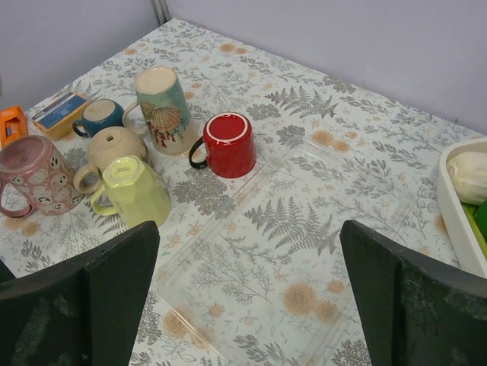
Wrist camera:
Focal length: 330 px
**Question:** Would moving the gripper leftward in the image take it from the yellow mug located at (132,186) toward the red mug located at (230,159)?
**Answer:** No.

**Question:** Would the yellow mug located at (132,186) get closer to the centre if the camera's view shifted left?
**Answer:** Yes.

